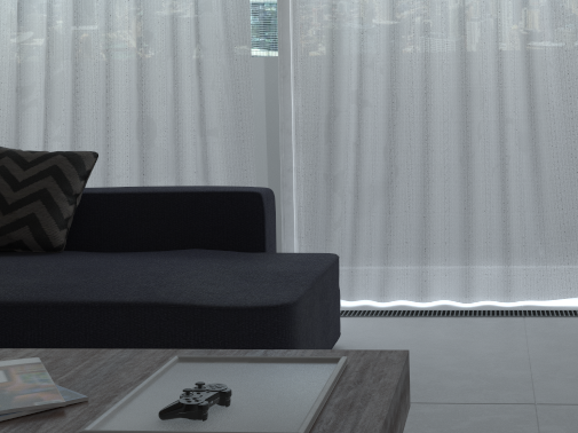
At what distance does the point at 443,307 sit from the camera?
3.88 m

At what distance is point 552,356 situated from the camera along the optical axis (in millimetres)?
3089

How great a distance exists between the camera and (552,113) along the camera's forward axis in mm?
3776

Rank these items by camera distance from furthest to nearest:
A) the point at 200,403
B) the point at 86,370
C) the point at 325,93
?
the point at 325,93, the point at 86,370, the point at 200,403

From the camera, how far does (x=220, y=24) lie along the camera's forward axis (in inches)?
159

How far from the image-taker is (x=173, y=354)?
6.18ft

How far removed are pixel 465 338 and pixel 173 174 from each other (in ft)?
4.64

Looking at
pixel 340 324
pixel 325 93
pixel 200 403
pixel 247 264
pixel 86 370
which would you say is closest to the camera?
pixel 200 403

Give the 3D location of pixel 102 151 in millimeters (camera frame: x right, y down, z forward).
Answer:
(-750, -267, 4183)

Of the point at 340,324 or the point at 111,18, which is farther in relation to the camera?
the point at 111,18

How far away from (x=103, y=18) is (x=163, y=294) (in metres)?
1.82

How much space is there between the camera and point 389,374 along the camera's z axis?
1.68 meters

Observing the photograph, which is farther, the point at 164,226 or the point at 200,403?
the point at 164,226

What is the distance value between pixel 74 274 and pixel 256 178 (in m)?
1.38

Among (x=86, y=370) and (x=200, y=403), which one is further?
(x=86, y=370)

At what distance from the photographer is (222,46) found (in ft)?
13.3

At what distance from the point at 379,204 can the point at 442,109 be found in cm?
44

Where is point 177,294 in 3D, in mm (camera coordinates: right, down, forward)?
(-280, 195, 2669)

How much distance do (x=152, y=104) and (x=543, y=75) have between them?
61.2 inches

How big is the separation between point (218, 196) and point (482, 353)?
1004mm

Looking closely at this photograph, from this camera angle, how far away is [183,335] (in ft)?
8.56

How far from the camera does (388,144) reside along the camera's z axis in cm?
387

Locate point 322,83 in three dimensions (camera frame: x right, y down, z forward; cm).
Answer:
(13, -52, 394)
